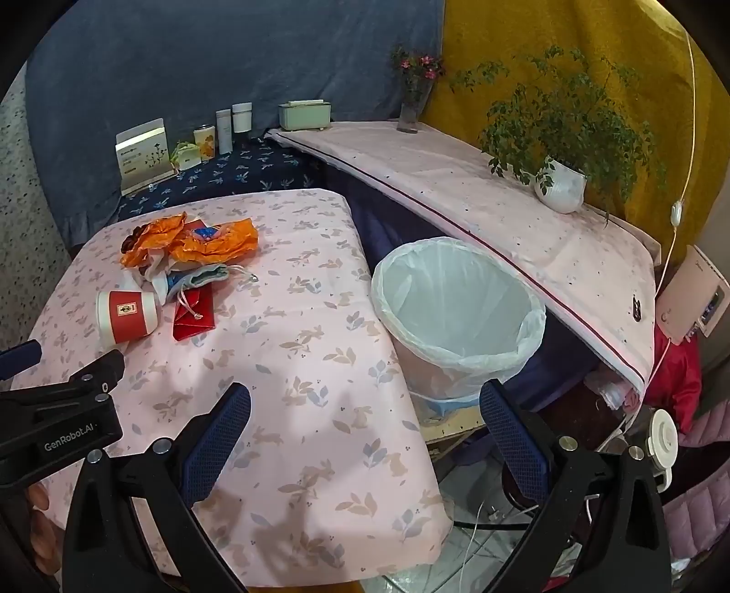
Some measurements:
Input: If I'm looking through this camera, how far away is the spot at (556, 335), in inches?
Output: 21.0 in
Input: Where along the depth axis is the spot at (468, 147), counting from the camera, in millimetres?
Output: 1029 mm
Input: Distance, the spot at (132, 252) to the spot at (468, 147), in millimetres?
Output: 1233 mm
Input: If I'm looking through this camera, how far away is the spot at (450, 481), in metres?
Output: 0.846 m
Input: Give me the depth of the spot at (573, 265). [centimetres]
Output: 44.0 cm
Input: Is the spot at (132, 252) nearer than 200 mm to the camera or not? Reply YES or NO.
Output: NO
